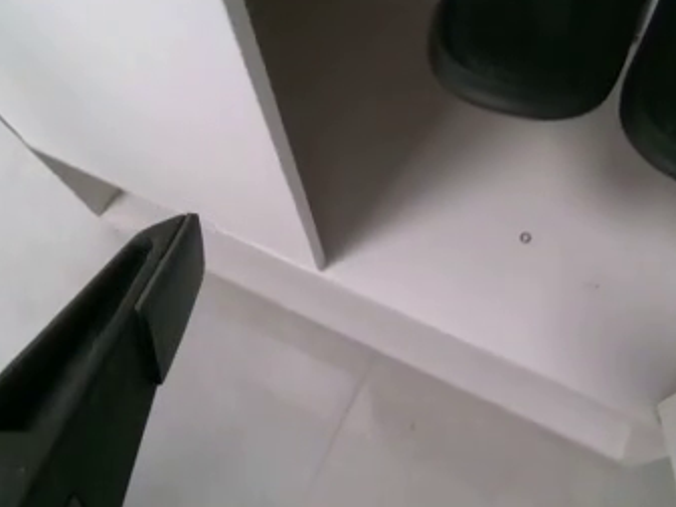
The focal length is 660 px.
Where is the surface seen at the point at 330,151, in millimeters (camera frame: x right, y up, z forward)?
(-4, 67, 440)

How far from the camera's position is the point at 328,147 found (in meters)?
0.44

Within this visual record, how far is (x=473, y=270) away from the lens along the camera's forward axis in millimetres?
393

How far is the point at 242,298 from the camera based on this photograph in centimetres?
55.5

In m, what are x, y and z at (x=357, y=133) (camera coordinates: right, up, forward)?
(0.014, 0.079, 0.440)

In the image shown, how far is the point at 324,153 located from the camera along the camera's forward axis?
44.0cm

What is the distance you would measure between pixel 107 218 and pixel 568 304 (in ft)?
1.32

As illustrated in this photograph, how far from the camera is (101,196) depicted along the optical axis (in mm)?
587

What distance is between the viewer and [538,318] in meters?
0.38

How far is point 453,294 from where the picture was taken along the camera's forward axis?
1.284ft

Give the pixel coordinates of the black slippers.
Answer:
(540, 33)

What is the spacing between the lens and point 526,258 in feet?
1.28
